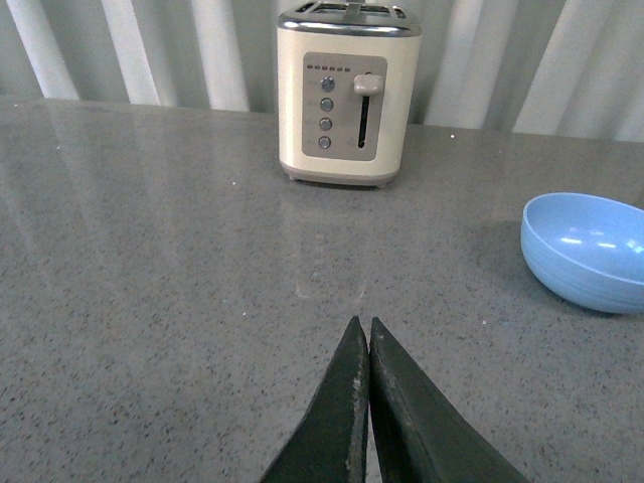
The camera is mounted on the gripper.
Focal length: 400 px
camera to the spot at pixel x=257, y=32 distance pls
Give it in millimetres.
663 millimeters.

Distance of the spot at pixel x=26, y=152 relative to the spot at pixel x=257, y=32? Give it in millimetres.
394 millimeters.

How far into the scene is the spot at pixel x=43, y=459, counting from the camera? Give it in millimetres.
217 millimeters.

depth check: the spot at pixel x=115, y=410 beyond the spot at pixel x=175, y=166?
No.

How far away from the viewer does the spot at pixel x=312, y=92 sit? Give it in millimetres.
417 millimeters.

